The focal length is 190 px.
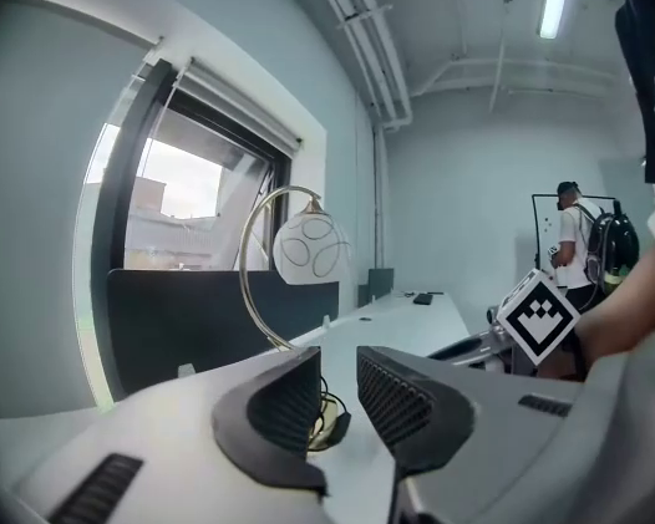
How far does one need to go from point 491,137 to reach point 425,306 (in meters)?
2.144

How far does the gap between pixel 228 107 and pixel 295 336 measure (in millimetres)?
947

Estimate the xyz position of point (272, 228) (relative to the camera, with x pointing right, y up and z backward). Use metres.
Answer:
(-0.302, 0.182, -0.996)

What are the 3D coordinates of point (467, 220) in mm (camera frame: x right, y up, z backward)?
(1462, 429, -1651)

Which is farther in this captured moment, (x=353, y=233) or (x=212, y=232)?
(x=353, y=233)

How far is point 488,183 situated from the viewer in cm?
152.6

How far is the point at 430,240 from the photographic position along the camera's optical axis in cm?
182.6

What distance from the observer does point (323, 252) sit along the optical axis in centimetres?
26.8

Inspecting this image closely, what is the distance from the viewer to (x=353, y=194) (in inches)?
48.73

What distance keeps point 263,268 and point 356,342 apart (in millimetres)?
653

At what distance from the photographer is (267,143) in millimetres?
857

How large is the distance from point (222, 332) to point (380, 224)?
1.700m

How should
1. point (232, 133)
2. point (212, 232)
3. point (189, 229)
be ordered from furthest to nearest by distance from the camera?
point (212, 232) → point (189, 229) → point (232, 133)

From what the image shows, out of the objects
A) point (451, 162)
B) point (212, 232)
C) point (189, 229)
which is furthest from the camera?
point (451, 162)

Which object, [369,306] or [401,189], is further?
[401,189]

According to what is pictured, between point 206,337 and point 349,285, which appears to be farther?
point 349,285

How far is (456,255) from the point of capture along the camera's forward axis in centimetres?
170.5

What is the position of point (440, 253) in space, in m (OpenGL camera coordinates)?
(1.181, 0.088, -1.780)

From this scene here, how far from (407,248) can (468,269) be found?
688 millimetres

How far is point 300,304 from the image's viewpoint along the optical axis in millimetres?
632

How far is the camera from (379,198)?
182.8cm

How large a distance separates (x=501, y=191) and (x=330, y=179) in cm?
192.1

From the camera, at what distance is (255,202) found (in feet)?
3.494
